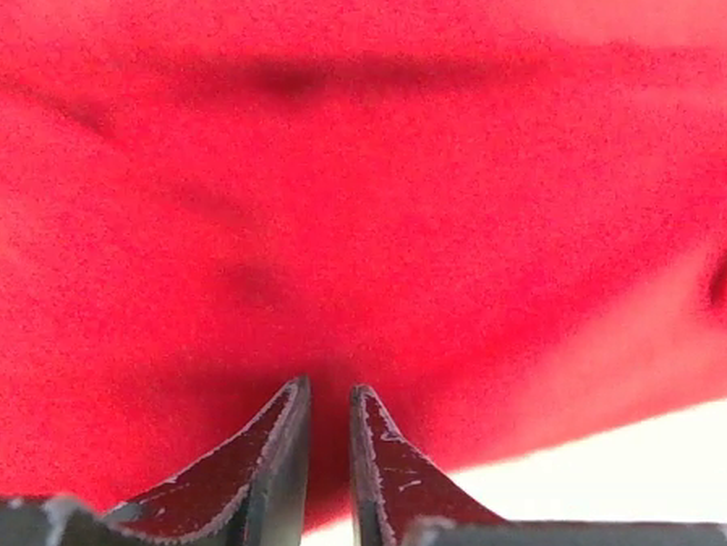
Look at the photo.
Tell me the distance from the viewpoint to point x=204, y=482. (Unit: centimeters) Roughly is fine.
Roughly 8 centimeters from the viewpoint.

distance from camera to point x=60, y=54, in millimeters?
It's 136 millimeters away.

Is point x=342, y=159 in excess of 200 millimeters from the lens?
nope

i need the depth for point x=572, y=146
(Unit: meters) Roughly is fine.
Maybe 0.17 meters.

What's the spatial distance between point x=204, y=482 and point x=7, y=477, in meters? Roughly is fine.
0.10 meters

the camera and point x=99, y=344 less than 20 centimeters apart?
yep

